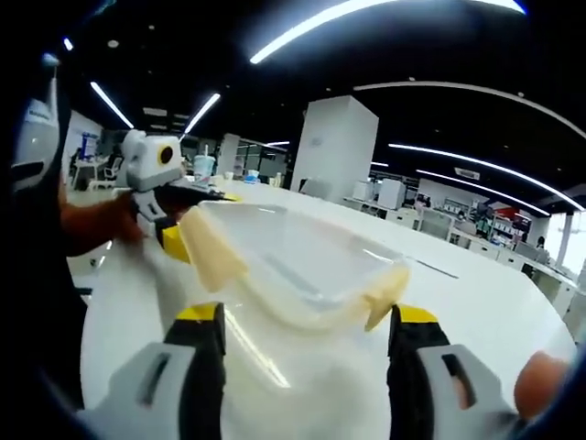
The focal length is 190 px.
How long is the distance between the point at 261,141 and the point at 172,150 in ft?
19.766

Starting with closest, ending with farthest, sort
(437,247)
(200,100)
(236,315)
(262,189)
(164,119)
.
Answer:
(236,315) < (437,247) < (262,189) < (200,100) < (164,119)

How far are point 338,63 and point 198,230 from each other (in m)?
3.159

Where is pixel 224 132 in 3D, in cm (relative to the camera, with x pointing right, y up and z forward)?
(-270.2, 312.3, 576.5)

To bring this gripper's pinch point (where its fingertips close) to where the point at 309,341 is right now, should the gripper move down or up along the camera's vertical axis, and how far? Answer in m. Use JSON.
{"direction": "down", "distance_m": 0.044}

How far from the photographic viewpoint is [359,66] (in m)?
2.057

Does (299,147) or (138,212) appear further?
(299,147)

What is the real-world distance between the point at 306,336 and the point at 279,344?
0.083 ft

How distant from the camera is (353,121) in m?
2.999

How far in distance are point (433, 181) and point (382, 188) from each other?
444.8 cm

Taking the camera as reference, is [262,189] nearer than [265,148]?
Yes

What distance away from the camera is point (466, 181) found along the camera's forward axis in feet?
14.670

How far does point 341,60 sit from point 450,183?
527.2 cm

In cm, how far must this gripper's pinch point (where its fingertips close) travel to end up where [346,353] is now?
5.8

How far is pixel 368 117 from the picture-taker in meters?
3.252

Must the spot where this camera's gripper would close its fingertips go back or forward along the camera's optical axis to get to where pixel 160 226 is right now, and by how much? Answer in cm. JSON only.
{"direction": "forward", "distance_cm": 2.6}

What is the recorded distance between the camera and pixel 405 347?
62mm

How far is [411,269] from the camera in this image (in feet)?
1.119

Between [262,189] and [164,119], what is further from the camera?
[164,119]

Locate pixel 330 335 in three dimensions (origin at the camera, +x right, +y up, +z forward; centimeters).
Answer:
(2.5, -10.0, 14.9)

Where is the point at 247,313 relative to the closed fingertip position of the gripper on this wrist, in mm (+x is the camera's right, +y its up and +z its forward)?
(-62, -28, 31)

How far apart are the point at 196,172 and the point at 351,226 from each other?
67.4cm

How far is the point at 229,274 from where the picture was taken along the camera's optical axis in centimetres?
9.1

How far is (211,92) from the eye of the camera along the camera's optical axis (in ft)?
11.215

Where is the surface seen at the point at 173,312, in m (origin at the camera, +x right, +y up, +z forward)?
(-0.112, -0.078, 0.126)

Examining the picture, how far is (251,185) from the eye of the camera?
1.448 metres

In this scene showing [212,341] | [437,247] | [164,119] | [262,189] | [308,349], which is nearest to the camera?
[212,341]
